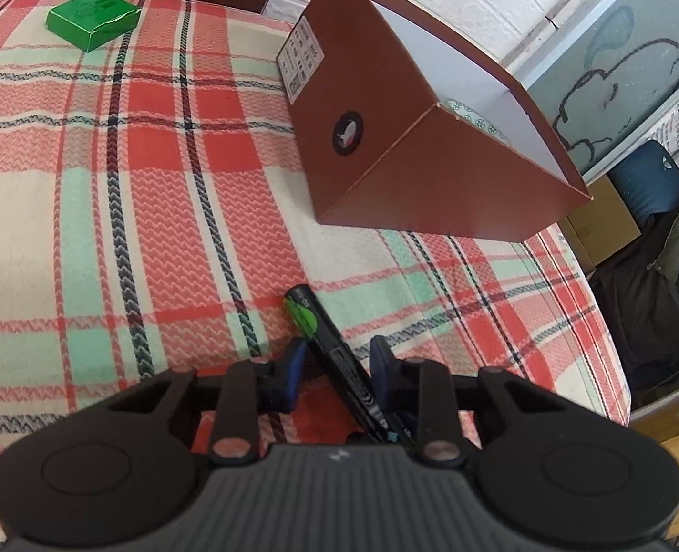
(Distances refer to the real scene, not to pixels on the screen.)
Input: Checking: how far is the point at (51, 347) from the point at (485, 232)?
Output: 0.325 m
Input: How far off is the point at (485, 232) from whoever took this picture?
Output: 0.305 m
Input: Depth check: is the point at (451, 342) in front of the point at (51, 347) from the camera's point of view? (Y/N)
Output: N
